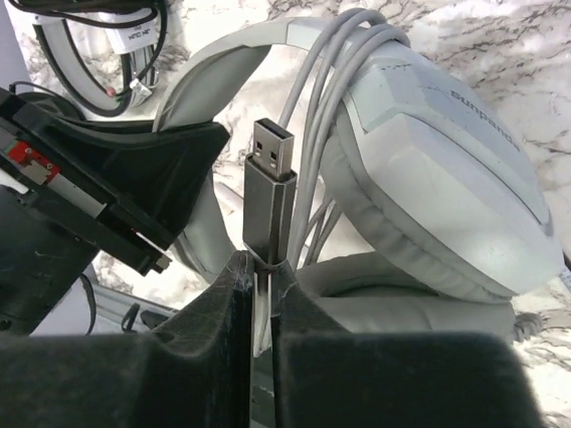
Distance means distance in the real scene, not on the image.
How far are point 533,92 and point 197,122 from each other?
0.185 metres

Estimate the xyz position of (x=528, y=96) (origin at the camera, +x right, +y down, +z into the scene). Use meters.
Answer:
(0.132, -0.063, 0.212)

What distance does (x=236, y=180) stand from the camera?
1.227 ft

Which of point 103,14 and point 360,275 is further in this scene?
point 103,14

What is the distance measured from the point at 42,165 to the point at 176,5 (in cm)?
25.2

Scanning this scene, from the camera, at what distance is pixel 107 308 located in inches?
26.83

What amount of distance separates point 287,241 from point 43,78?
0.574 m

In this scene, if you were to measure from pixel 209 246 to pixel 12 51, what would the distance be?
574 mm

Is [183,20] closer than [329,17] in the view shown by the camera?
No

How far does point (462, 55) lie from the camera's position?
22.5 cm

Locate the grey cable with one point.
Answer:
(325,113)

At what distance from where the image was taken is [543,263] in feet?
0.487

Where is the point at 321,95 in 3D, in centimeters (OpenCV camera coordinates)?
(1.5, -4.8, 16.1)

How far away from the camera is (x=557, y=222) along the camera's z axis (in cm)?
22.4

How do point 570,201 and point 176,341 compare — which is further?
point 570,201

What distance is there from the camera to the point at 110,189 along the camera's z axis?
0.608 feet

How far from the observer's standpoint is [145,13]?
33.8 cm

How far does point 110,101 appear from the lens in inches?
16.82

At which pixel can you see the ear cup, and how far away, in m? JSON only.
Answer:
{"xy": [441, 184], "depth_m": 0.135}
